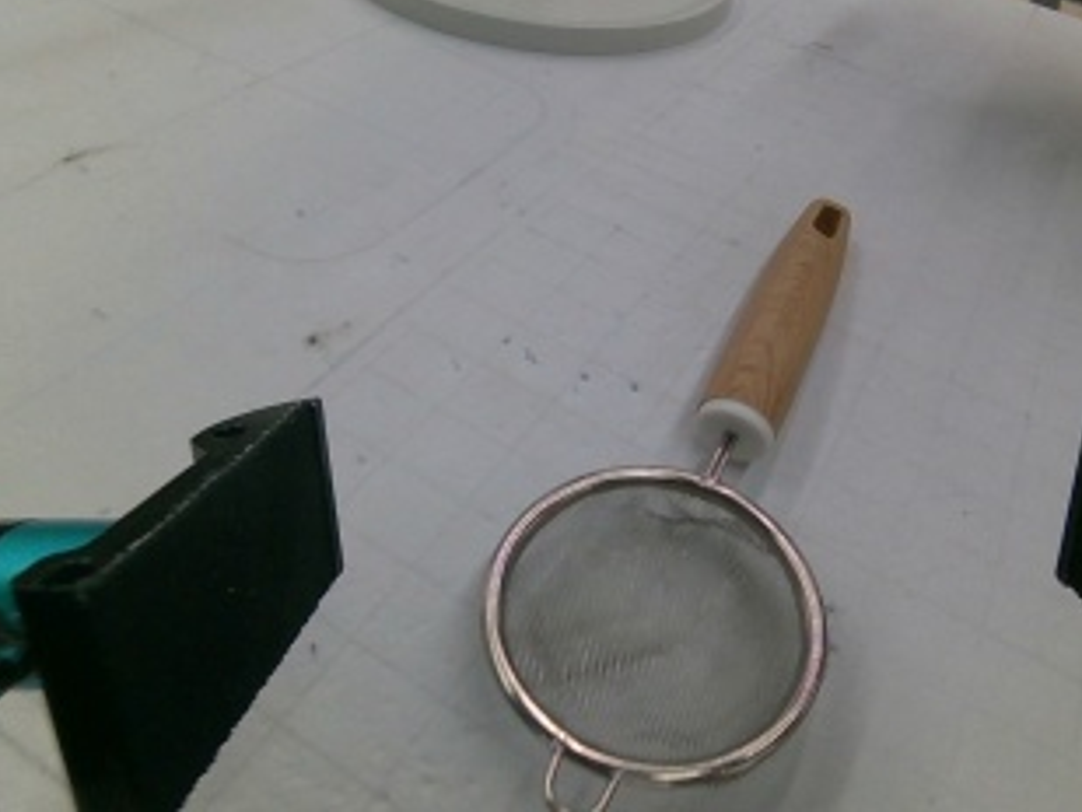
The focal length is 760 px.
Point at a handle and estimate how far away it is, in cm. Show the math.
Position in the image: (779, 316)
Opposite edges: (743, 311), (814, 342)
Size in the image = √((814 − 743)² + (342 − 311)²) = 77 px
True size ≈ 2.2 cm
Distance from the camera = focal length × true size / size in the image = 760 × 2.2 / 77 = 21.7 cm
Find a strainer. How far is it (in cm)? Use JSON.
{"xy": [653, 593], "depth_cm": 17.3}
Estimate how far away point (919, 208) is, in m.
0.303
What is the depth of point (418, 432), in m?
0.193
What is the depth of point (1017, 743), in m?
0.162
